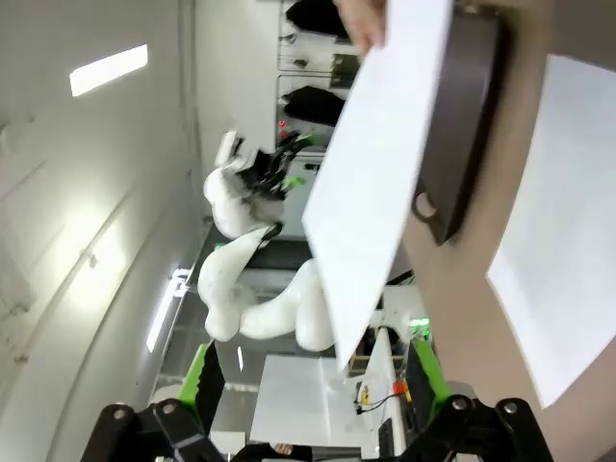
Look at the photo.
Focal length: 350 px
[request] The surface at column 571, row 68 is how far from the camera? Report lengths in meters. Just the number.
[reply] 0.24
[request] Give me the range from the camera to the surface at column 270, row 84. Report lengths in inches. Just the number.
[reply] 150
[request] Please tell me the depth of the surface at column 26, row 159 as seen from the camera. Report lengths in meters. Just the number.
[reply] 1.43
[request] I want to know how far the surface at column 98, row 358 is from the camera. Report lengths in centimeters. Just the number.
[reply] 221
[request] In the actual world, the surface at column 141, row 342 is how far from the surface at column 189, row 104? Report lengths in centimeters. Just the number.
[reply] 277
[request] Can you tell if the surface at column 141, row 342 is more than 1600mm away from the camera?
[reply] yep
